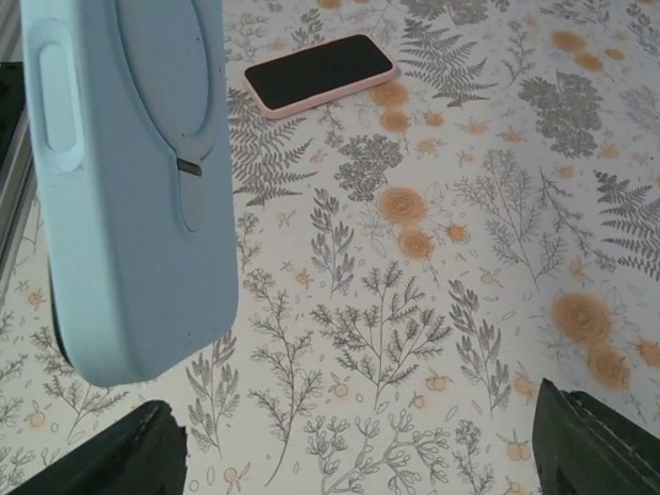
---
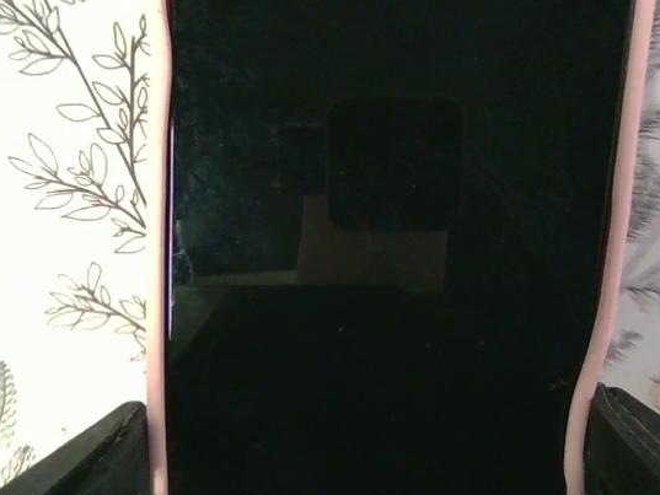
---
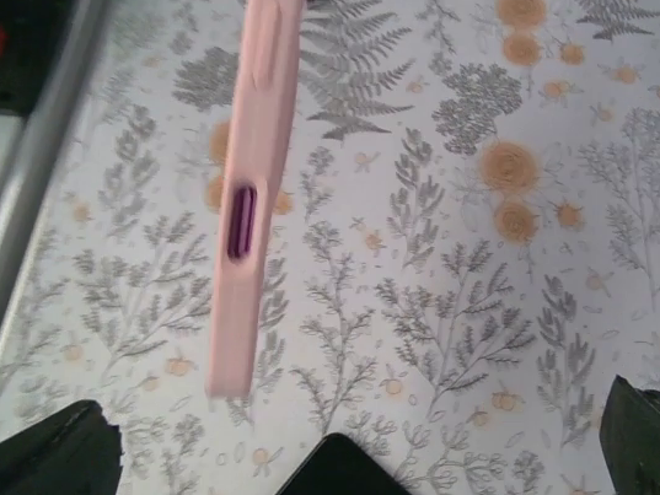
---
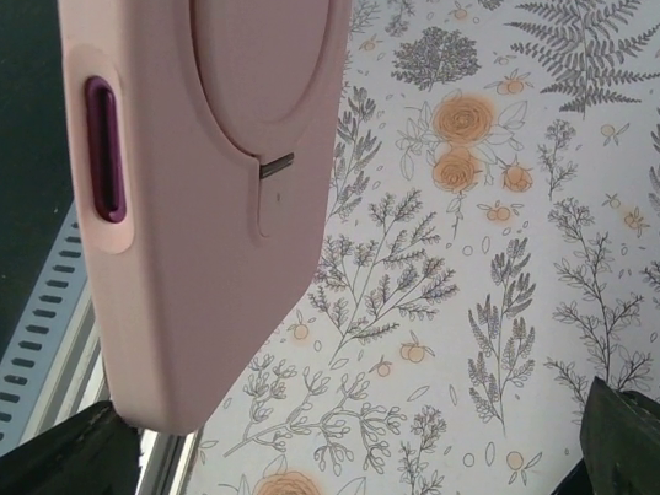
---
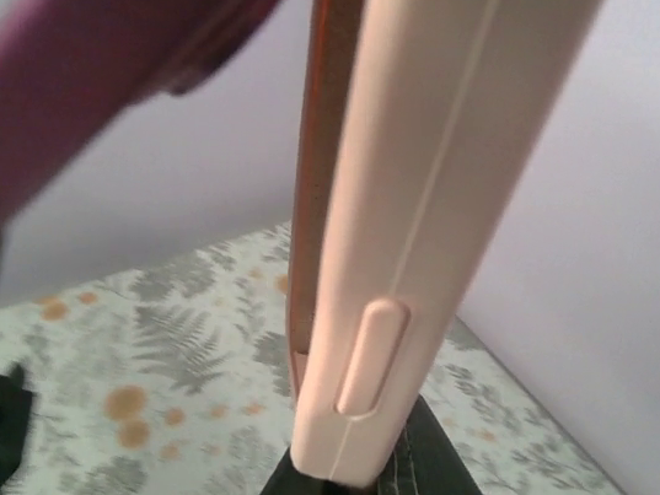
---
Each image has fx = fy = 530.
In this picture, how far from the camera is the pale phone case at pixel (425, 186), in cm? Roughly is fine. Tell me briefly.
It's roughly 4 centimeters from the lens.
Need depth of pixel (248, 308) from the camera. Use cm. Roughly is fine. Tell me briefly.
Depth: 66 centimeters.
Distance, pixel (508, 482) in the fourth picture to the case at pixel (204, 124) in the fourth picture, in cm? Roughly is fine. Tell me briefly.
About 25 centimeters, straight-line.
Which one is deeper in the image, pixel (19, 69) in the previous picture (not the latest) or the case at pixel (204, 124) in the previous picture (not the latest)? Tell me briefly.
Pixel (19, 69) in the previous picture (not the latest) is the more distant one.
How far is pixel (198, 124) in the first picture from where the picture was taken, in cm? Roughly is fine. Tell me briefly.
It's about 14 centimeters away.
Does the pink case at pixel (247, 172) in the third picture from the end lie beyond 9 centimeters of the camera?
Yep.
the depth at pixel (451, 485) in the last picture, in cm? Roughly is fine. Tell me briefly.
Approximately 6 centimeters.
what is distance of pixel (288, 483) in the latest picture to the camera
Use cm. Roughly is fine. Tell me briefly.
The camera is 6 centimeters from pixel (288, 483) in the latest picture.
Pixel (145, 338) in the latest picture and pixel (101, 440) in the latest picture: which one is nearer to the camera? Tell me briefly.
Pixel (101, 440) in the latest picture, it seems.
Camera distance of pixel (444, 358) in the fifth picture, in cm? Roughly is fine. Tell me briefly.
It's 60 centimeters away.
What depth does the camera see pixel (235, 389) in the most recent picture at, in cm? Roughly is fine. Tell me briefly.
Maybe 57 centimeters.
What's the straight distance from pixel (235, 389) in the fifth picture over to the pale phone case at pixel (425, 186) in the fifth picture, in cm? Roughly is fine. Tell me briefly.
My estimate is 56 centimeters.
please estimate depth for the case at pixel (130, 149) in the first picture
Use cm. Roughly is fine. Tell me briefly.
The case at pixel (130, 149) in the first picture sits about 10 centimeters away.
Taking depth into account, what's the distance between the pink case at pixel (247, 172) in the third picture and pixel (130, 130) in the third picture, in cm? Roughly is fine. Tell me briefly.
They're about 31 centimeters apart.
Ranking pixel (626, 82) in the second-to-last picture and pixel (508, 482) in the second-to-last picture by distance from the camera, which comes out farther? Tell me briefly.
Pixel (626, 82) in the second-to-last picture, by depth.
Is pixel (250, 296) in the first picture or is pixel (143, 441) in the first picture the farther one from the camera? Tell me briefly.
Pixel (250, 296) in the first picture, it's more distant.
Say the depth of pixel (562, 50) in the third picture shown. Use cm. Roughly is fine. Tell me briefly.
Roughly 40 centimeters from the viewpoint.
